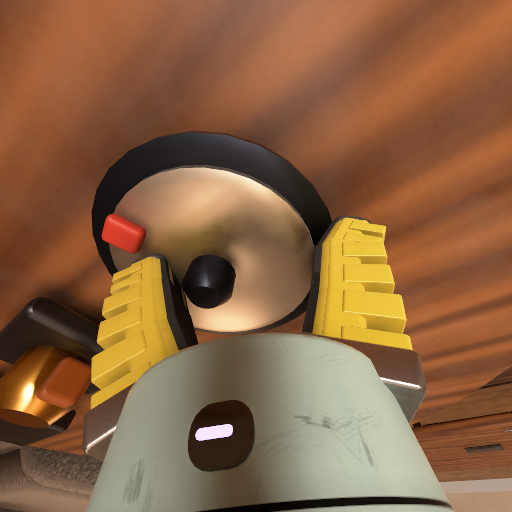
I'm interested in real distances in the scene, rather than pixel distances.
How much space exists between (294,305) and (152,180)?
0.330 feet

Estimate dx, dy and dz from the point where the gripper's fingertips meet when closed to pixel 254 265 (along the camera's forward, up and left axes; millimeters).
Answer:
(3, 1, -2)

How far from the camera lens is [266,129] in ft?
0.375

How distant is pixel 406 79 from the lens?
0.327 feet

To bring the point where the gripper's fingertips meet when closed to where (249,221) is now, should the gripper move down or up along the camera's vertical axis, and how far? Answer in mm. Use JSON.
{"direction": "up", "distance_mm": 22}

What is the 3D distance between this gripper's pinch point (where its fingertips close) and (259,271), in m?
0.007

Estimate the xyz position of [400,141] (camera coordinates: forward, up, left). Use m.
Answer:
(0.114, 0.057, -0.072)

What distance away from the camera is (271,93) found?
0.105 m

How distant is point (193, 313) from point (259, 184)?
0.094m

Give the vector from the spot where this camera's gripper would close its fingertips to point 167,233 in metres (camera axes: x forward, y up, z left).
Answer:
(-0.006, 0.017, 0.040)

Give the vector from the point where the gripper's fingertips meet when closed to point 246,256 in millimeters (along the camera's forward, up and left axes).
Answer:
(-1, 6, 2)

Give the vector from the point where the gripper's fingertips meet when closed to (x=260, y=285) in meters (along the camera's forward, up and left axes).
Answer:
(0.011, -0.011, -0.006)

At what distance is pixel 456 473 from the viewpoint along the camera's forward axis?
320.6 cm

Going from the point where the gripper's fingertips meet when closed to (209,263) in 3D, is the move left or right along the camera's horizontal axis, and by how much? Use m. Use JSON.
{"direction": "left", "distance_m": 0.020}

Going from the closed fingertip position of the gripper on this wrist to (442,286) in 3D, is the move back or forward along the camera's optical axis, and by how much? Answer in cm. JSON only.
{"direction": "forward", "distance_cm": 5.0}

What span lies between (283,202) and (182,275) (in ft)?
0.227

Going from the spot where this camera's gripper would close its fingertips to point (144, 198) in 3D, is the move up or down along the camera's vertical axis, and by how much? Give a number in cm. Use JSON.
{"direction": "up", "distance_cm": 3.2}

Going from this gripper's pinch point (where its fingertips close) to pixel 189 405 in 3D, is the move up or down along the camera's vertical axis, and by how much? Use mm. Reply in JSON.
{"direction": "down", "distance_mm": 18}

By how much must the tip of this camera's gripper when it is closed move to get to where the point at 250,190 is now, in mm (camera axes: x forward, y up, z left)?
(-21, 34, -1)

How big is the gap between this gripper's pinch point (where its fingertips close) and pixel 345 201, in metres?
0.069
